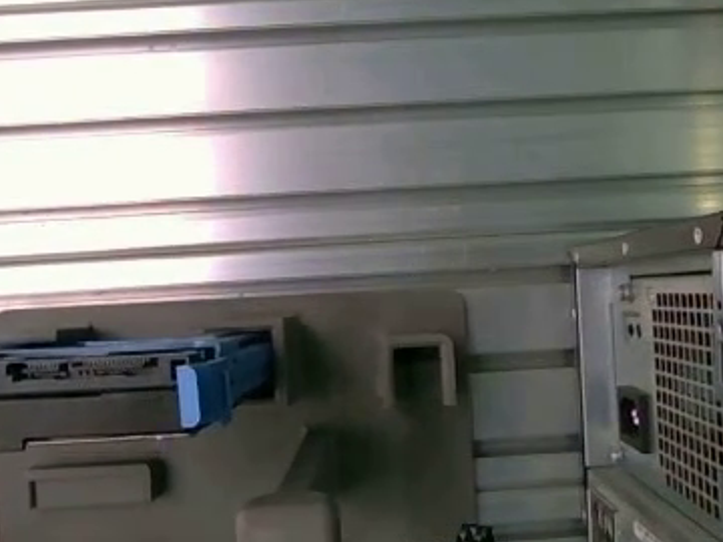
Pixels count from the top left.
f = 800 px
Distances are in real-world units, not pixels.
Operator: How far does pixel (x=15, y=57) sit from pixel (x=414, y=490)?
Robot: 277mm
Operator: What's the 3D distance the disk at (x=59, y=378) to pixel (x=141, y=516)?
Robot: 168mm
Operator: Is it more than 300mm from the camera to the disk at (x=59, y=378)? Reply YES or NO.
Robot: NO
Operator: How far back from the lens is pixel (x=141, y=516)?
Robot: 366mm
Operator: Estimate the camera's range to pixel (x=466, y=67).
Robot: 376mm
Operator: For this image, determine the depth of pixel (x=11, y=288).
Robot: 379mm
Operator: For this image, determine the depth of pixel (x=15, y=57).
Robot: 382mm
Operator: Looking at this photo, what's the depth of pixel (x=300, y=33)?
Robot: 379mm
